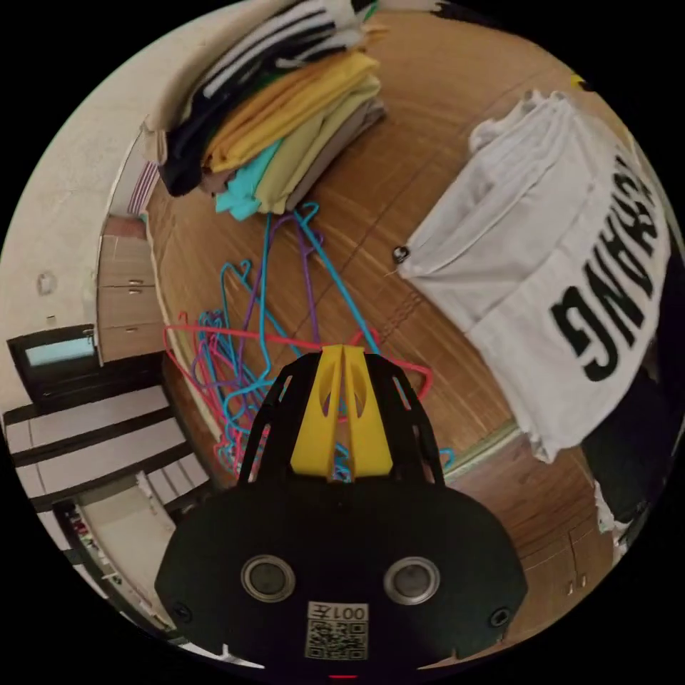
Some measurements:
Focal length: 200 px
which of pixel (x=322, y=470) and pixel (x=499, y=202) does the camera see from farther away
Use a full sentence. From the camera's viewpoint, the farther of pixel (x=322, y=470) and pixel (x=499, y=202) is pixel (x=499, y=202).
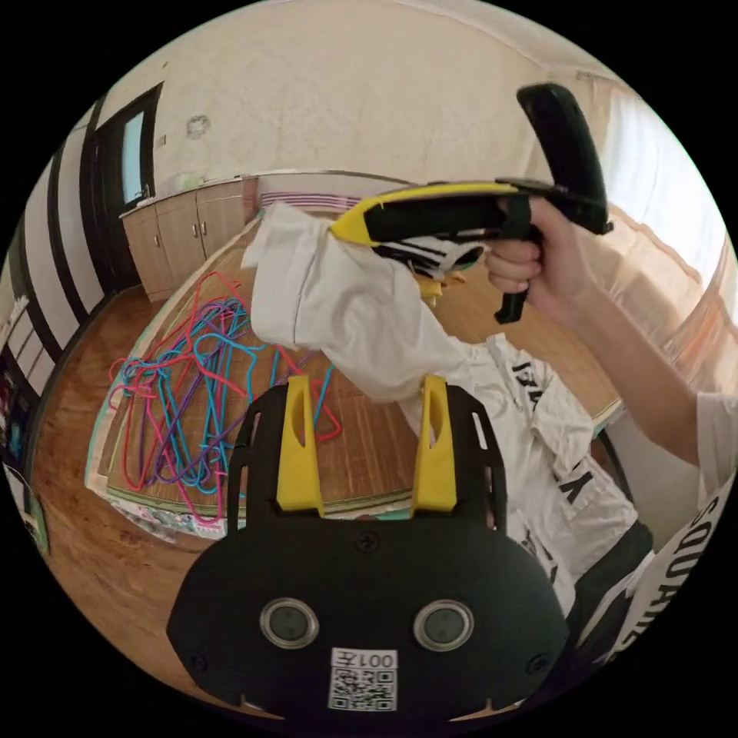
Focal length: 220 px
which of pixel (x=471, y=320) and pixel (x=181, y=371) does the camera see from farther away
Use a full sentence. From the camera's viewpoint, the farther of pixel (x=471, y=320) and pixel (x=181, y=371) is pixel (x=471, y=320).
